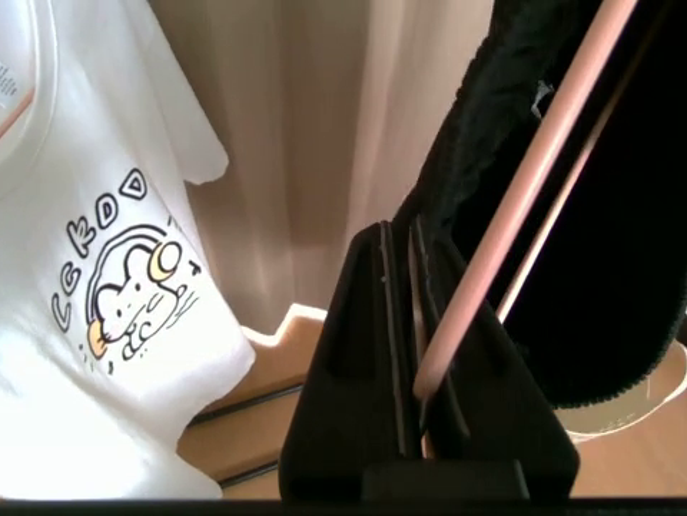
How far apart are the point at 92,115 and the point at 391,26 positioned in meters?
0.412

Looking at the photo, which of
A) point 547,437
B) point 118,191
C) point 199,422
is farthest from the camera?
point 199,422

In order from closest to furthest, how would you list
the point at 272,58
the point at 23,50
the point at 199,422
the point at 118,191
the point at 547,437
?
the point at 547,437 → the point at 23,50 → the point at 118,191 → the point at 272,58 → the point at 199,422

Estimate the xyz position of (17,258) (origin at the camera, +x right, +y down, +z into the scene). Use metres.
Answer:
(-0.256, 0.001, 0.378)

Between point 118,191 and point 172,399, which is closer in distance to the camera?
point 118,191

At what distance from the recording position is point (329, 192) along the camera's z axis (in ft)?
2.969

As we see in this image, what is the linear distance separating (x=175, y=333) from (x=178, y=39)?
1.225 feet

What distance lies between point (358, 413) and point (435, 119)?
0.786m

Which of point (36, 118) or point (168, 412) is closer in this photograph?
point (36, 118)

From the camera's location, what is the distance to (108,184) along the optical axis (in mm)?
428

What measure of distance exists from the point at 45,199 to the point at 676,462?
1.562 meters

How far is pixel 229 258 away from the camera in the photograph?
93.4cm

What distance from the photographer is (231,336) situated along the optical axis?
72.5 cm

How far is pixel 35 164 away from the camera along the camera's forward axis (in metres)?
0.355

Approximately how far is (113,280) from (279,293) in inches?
26.06

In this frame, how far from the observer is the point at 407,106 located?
2.513 feet

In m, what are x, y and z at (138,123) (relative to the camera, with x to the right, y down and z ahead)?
(-0.186, -0.122, 0.434)

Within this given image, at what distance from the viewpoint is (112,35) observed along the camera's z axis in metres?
0.381

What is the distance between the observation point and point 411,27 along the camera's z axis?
637mm

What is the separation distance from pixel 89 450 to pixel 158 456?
16.7 centimetres

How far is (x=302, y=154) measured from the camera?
31.83 inches

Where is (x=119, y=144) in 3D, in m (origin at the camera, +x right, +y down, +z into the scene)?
(-0.198, -0.101, 0.422)

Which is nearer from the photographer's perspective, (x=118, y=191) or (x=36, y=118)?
(x=36, y=118)
